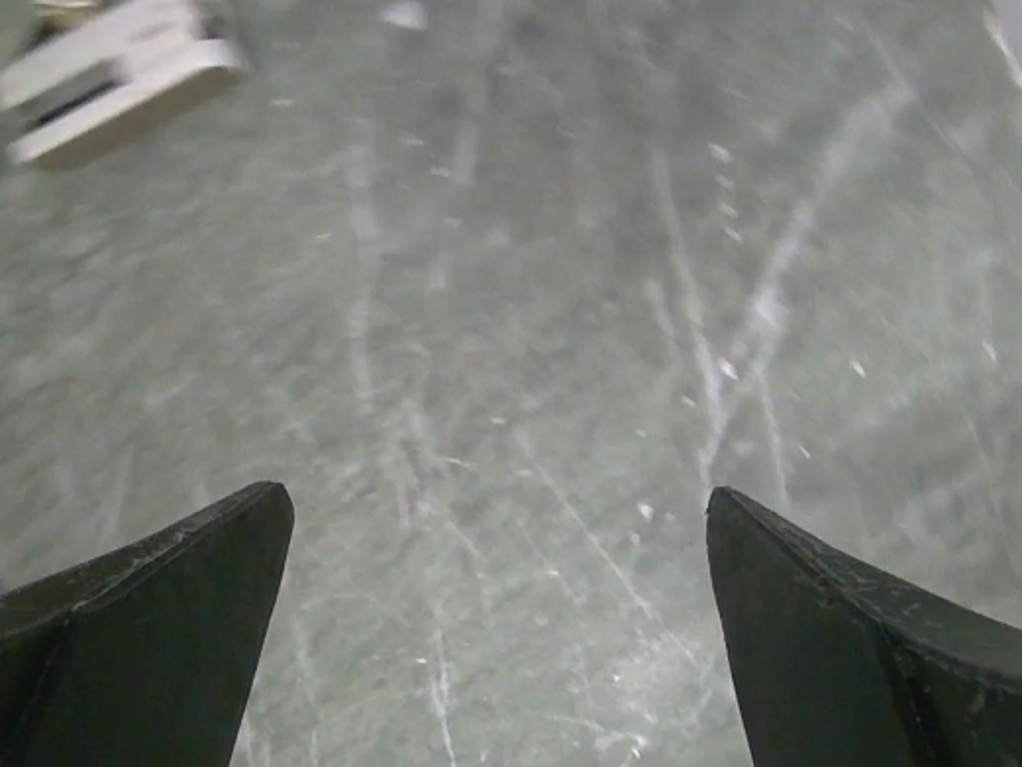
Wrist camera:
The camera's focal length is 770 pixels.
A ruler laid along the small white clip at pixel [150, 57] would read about 99 mm.
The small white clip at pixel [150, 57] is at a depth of 299 mm.
